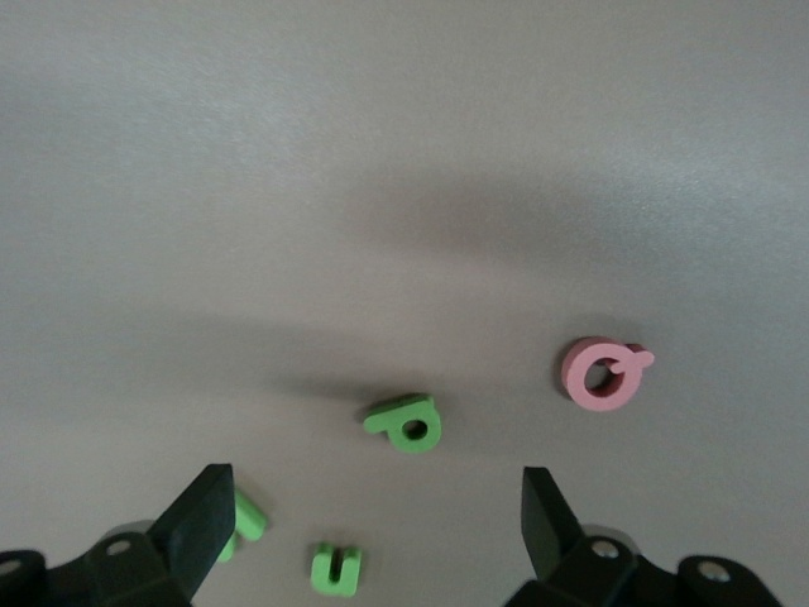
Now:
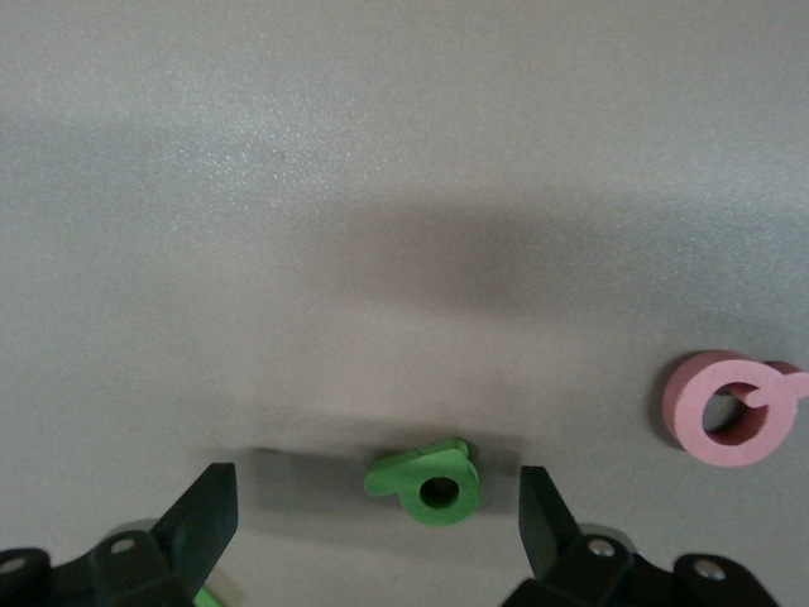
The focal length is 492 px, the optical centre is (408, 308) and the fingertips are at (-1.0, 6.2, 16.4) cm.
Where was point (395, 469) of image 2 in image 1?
[385, 414]
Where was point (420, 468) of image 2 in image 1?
[402, 413]
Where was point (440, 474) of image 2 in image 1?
[415, 418]
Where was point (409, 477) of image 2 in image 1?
[394, 419]
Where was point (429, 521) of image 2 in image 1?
[407, 449]
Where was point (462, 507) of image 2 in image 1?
[429, 440]
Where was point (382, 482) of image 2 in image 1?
[376, 423]
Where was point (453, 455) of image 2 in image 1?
[424, 405]
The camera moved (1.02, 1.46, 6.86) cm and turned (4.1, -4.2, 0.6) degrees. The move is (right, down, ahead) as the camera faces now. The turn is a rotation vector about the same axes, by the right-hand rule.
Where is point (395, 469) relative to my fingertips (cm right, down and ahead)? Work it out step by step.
In image 1: (385, 414)
Lens distortion: small
With the camera's turn undone = (385, 414) rotated by (-4.1, 4.2, -0.6) degrees = (422, 451)
Parallax in x = 422 - 395 = 27 px
Pixels from centre = 422 - 408 = 14 px
Depth = (focal length * move right - pixels from centre * move ahead) / parallax = (492 * 1.02 - 14 * 6.86) / 27 = (501.84 - 96.04) / 27 = 405.8 / 27 = 15.0 cm
Right of the camera = (x - centre x) * depth / focal length = (395 - 408) * 15.0 / 492 = -0.4 cm
Down from the camera = (y - centre y) * depth / focal length = (469 - 308) * 15.0 / 492 = 4.9 cm
Offset = (right, down, depth) - fingertips = (-0.4, 4.9, 15.0) - (-1.0, 6.2, 16.4) = (0.6, -1.3, -1.4) cm
Between the fingers? maybe
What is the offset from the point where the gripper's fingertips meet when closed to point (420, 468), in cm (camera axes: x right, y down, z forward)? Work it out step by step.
In image 1: (402, 413)
Lens distortion: small
With the camera's turn undone = (402, 413) rotated by (-4.1, 4.2, -0.6) degrees = (440, 451)
Parallax in x = 440 - 420 = 20 px
Pixels from centre = 440 - 408 = 32 px
Depth = (focal length * move right - pixels from centre * move ahead) / parallax = (492 * 1.02 - 32 * 6.86) / 20 = (501.84 - 219.52) / 20 = 282.32 / 20 = 14.1 cm
Right of the camera = (x - centre x) * depth / focal length = (420 - 408) * 14.1 / 492 = 0.3 cm
Down from the camera = (y - centre y) * depth / focal length = (468 - 308) * 14.1 / 492 = 4.6 cm
Offset = (right, down, depth) - fingertips = (0.3, 4.6, 14.1) - (-1.0, 6.2, 16.4) = (1.3, -1.6, -2.3) cm
Between the fingers? maybe
